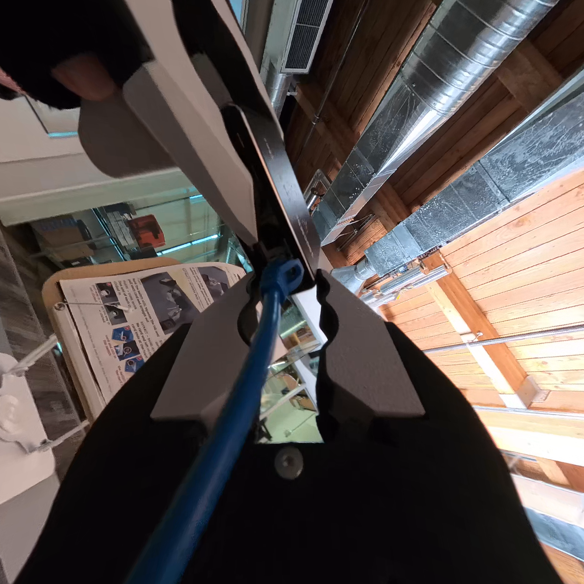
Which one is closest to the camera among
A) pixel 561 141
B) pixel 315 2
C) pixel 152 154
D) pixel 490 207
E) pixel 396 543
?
pixel 396 543

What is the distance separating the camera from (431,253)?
206.0 centimetres

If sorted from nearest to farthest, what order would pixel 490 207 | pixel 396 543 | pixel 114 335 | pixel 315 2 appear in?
pixel 396 543, pixel 114 335, pixel 490 207, pixel 315 2

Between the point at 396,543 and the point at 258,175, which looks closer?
the point at 396,543

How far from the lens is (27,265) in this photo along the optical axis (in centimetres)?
263.2

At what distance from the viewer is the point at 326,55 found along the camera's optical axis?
2601mm

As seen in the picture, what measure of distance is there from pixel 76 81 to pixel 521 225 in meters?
2.628

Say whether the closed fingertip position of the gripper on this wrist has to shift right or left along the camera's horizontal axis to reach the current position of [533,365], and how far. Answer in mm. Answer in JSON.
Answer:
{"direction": "right", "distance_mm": 2186}

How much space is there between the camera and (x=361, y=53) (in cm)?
231.9

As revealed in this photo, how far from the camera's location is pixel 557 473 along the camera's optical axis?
6.695 feet

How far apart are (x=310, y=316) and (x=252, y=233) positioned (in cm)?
305.0

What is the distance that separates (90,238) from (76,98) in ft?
13.271

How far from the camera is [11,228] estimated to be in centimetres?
268.0

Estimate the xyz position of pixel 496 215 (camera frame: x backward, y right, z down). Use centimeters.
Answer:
(-182.4, 152.0, -56.7)

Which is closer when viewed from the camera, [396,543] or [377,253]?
[396,543]

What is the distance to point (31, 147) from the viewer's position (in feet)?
7.991

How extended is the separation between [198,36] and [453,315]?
2.730 metres

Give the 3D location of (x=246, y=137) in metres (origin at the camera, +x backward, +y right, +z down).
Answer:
(-0.097, -0.018, -0.061)

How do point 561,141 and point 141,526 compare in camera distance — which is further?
point 561,141

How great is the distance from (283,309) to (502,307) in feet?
10.884

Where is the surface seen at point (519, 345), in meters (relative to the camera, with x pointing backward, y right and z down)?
(-2.246, 2.081, 0.487)

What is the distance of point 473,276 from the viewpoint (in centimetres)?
231.4

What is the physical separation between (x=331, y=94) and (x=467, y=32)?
1.860m

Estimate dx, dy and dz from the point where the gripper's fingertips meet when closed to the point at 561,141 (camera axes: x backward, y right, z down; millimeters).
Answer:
(-1022, 1293, -710)

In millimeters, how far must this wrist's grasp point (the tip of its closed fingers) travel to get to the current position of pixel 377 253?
2352

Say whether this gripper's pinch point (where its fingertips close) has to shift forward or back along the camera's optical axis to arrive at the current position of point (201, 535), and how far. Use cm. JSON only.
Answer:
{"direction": "back", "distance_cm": 11.3}

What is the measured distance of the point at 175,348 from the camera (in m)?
0.084
